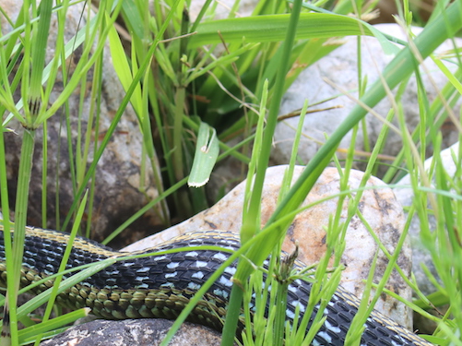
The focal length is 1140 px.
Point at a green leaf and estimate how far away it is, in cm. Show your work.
Pixel: (276, 29)
Edges: (189, 38), (366, 24)
Apparent size = sqrt((366 - 189)^2 + (38 - 24)^2) = 178 px
True size: about 7.8 cm
Depth = focal length * true size / apparent size = 1140 * 7.8 / 178 = 50.0 cm
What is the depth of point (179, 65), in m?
0.64
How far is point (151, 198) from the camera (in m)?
0.68
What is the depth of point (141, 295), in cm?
58.4
